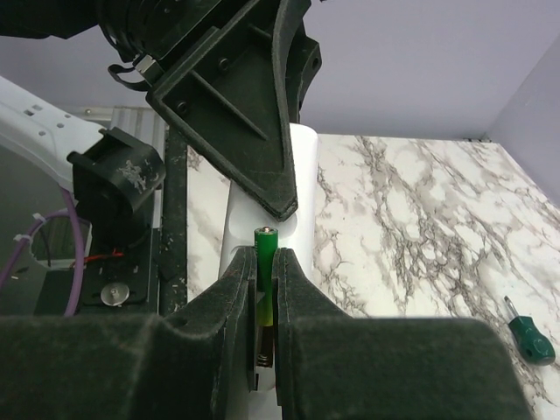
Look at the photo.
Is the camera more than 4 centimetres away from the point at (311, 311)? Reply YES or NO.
YES

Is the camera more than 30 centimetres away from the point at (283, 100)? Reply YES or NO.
NO

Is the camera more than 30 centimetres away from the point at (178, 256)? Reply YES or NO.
YES

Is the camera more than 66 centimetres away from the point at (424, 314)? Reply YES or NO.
NO

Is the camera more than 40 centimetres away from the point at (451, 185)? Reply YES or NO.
YES

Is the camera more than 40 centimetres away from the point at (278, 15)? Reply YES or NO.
NO

